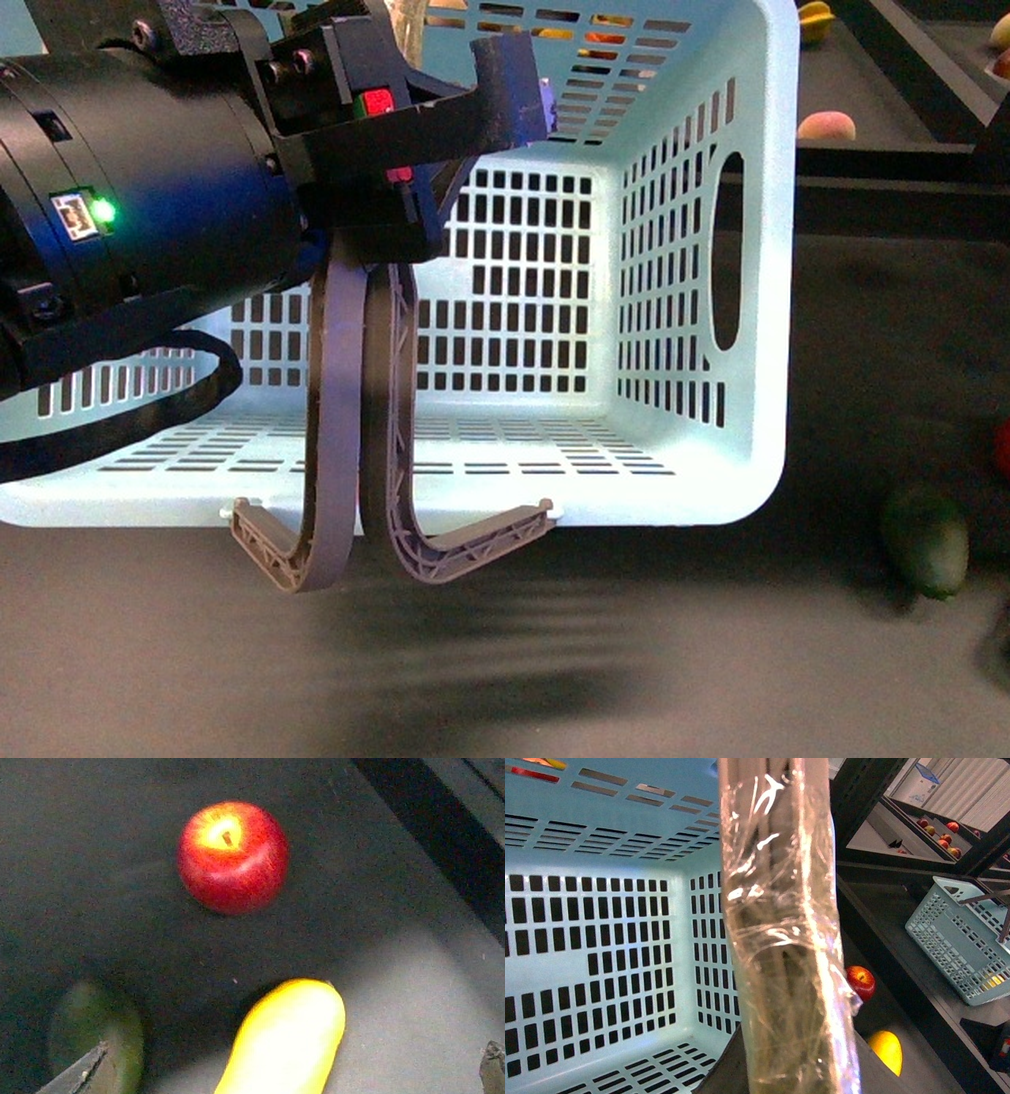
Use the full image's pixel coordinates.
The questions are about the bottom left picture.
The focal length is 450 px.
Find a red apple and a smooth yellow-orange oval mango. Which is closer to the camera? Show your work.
Red apple: at (231, 856), depth ≈ 30.4 cm
Smooth yellow-orange oval mango: at (279, 1065), depth ≈ 26.1 cm
Depths: 26.1 < 30.4
Closer to the camera: smooth yellow-orange oval mango
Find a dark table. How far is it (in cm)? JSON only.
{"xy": [6, 847], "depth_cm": 39.4}
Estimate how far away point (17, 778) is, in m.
0.427
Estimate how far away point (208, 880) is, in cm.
30.9
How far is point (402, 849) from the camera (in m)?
0.366
